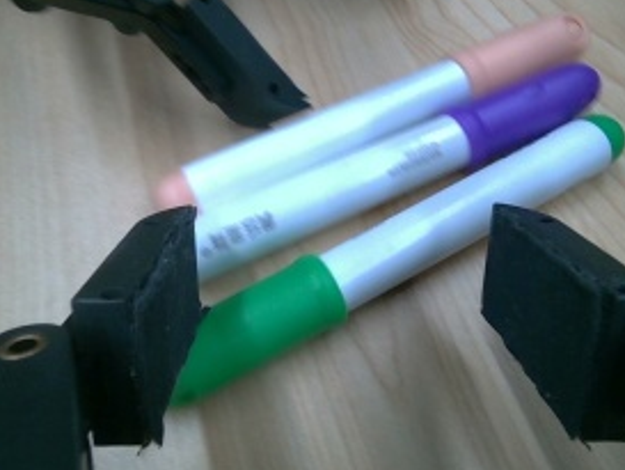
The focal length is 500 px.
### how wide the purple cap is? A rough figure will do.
15 millimetres

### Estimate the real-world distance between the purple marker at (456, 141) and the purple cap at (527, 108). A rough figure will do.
23 millimetres

